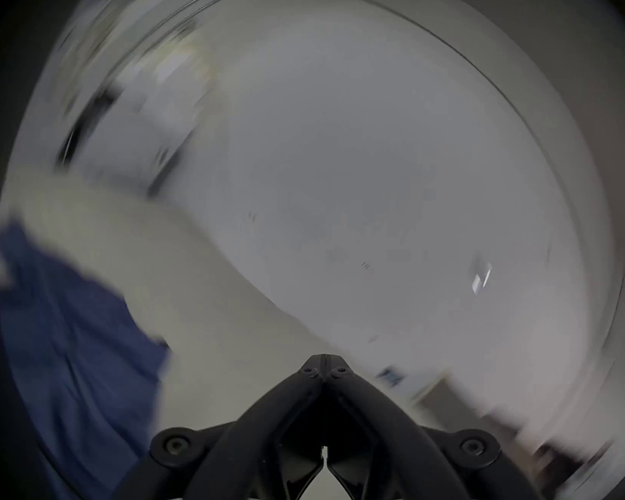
- depth of the spot at x=491, y=231
A) 397.6 centimetres
B) 59.6 centimetres
C) 211.2 centimetres
D) 112.2 centimetres
- D
- How far is the spot at x=291, y=189 from where the picture was taken?
A) 50.9 centimetres
B) 10.6 centimetres
C) 23.2 centimetres
D) 111.3 centimetres
- D
- What depth would a depth sensor at the camera report for the spot at x=203, y=186?
A) 106.8 centimetres
B) 51.9 centimetres
- A
- From the camera, how far is the spot at x=303, y=309?
A) 24.6 centimetres
B) 115.0 centimetres
C) 53.2 centimetres
D) 248.9 centimetres
- B
- what depth is the spot at x=446, y=171 at
A) 52.2 centimetres
B) 108.2 centimetres
- B
- How far is the spot at x=346, y=264 to the spot at x=203, y=186?
A) 41.6 centimetres
B) 193.2 centimetres
C) 19.3 centimetres
D) 89.6 centimetres
- D
- How far off is the spot at x=346, y=264 from whoever took this picture?
A) 115.8 centimetres
B) 183.9 centimetres
- A
